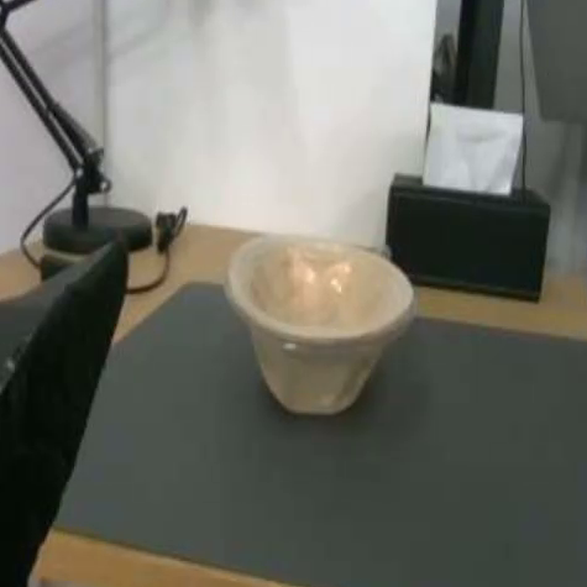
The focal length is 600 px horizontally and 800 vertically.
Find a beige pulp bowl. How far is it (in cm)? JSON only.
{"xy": [321, 303], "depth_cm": 56.2}
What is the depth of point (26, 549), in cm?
9.8
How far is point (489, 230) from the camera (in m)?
0.745
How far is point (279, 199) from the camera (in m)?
0.957
